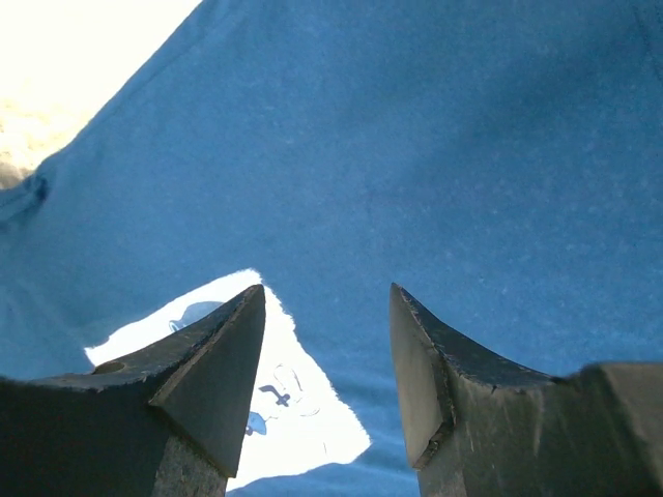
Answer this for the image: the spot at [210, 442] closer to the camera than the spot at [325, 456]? Yes.
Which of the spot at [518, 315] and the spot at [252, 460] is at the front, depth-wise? Of the spot at [518, 315] and the spot at [252, 460], the shallower in depth is the spot at [518, 315].
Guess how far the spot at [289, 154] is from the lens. The depth of the spot at [289, 154] is 23.9 cm.
